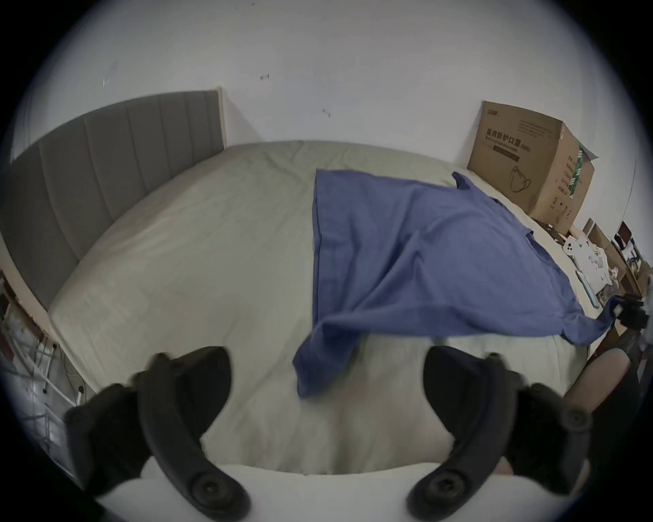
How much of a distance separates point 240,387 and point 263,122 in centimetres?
118.6

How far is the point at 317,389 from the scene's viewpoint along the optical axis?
0.129 m

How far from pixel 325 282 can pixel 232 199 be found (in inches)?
11.40

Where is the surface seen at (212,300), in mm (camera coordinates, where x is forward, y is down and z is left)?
(186, 42, 126)

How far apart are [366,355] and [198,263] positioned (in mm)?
235

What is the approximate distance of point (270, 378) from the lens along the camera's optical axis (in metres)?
0.136

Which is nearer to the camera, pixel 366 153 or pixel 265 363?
pixel 265 363

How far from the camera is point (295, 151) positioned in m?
0.687

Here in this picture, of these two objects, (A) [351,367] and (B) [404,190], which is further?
(B) [404,190]

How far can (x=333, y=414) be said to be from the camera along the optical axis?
117mm

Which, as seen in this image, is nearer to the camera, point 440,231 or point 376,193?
point 440,231

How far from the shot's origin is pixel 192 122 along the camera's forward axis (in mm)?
556

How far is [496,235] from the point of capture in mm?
318

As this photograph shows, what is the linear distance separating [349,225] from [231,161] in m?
0.591

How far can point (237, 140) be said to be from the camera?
921 millimetres

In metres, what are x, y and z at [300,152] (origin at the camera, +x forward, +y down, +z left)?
(0.673, -0.425, 0.103)

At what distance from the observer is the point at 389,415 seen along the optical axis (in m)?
0.114

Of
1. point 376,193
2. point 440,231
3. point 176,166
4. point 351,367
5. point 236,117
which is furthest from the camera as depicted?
point 236,117

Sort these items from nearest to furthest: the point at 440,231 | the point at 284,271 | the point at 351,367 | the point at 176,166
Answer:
1. the point at 351,367
2. the point at 284,271
3. the point at 440,231
4. the point at 176,166

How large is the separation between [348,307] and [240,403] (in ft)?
0.431

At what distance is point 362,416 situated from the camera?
0.378 ft

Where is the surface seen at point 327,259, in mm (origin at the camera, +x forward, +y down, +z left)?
(238, -3, -1)

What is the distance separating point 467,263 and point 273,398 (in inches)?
11.99
